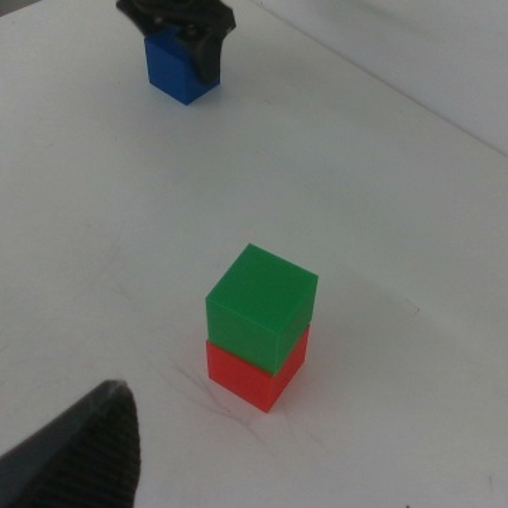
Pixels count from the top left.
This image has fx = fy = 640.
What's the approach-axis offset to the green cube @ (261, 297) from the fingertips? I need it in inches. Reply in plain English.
The forward offset of the green cube @ (261, 297) from the gripper's fingertips along the gripper's pointing direction is 9.8 inches.
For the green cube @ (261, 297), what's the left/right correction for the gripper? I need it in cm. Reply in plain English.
The sideways correction needed to align the end effector with the green cube @ (261, 297) is 3.1 centimeters left.
